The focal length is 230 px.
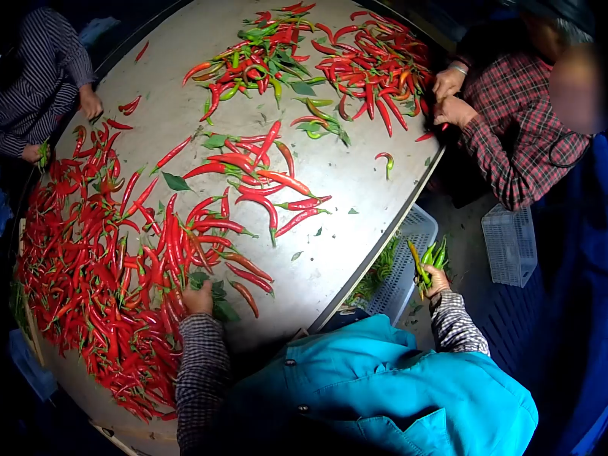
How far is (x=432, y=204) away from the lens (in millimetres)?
1430

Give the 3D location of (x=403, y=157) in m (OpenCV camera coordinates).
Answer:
(0.274, -0.196, 0.583)

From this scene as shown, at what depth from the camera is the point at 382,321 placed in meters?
0.51

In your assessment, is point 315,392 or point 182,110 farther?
point 182,110

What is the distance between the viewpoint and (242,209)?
1.796 feet

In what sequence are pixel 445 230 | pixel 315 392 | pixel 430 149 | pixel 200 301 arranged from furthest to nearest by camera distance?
pixel 445 230 > pixel 430 149 > pixel 200 301 > pixel 315 392

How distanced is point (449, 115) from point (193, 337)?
2.419 ft

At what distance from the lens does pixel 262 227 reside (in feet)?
1.79

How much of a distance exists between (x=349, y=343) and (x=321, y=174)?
0.41 meters

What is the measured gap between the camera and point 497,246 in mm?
1327

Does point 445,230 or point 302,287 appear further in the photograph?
point 445,230

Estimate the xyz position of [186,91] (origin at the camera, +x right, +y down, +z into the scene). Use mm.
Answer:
(-349, -403, 540)

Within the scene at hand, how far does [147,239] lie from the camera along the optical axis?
0.52 metres

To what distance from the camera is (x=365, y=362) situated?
22.6cm

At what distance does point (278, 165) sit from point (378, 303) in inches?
37.60

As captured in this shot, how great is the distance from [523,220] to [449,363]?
1.96 meters

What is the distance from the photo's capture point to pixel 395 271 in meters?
1.19

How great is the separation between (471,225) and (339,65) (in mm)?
1566

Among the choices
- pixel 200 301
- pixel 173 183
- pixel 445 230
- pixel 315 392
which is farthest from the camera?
pixel 445 230

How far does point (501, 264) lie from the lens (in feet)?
4.38

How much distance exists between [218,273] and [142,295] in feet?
0.74

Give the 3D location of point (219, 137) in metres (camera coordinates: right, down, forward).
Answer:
(-0.211, -0.224, 0.526)

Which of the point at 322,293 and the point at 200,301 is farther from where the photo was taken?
the point at 322,293
